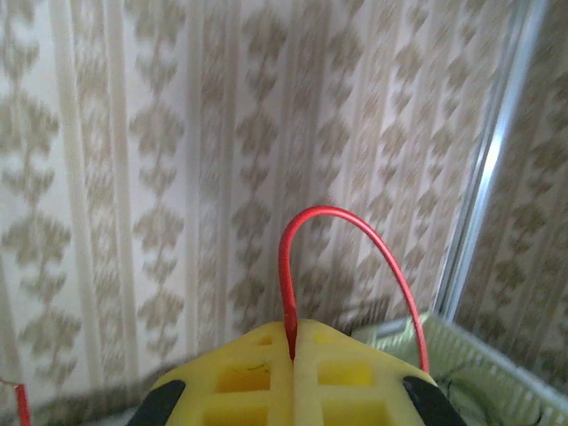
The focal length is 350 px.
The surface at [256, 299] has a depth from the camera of 0.61 m.
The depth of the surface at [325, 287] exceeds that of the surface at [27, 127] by 0.31 m.
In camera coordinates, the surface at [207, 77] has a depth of 0.45 m.
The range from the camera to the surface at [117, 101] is 0.41 m.
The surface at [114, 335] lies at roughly 0.50 m from the camera.
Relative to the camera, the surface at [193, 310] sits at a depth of 0.55 m.
